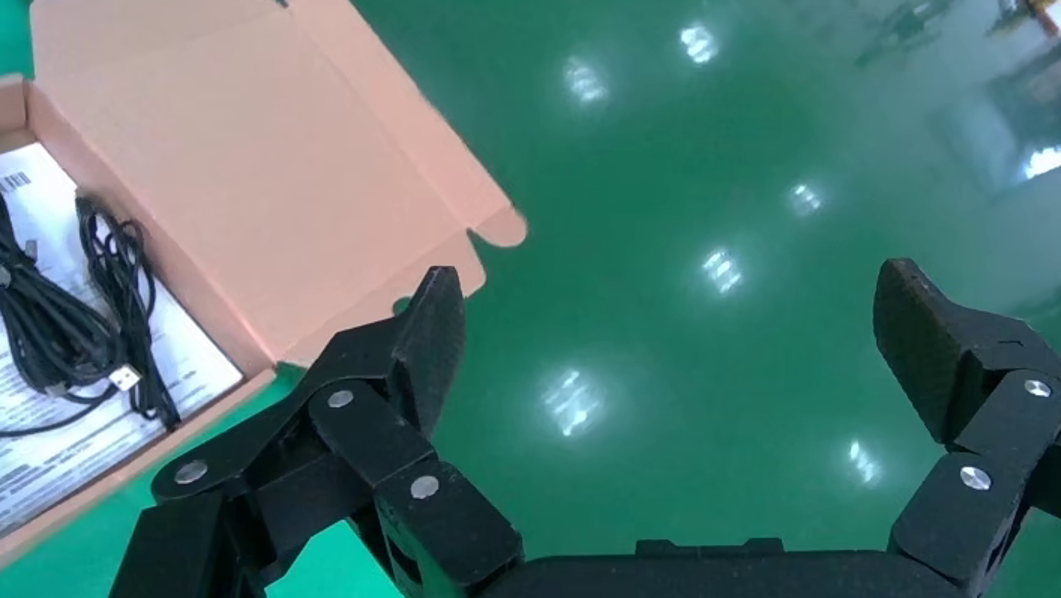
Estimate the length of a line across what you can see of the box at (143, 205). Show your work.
Real size ≈ 28.2 cm
Opposite edges: (30, 12), (253, 393)
Size in the image = √((253 - 30)² + (393 - 12)²) = 441 px
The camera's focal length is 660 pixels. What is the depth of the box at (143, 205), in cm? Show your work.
Distance = focal length · real size / size in the image = 660 · 28.2 / 441 = 42.2 cm
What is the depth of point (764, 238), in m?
0.926
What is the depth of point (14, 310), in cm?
37.5
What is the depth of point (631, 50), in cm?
93.1
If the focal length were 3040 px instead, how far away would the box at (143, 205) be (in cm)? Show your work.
Distance = focal length · real size / size in the image = 3040 · 28.2 / 441 = 194.4 cm
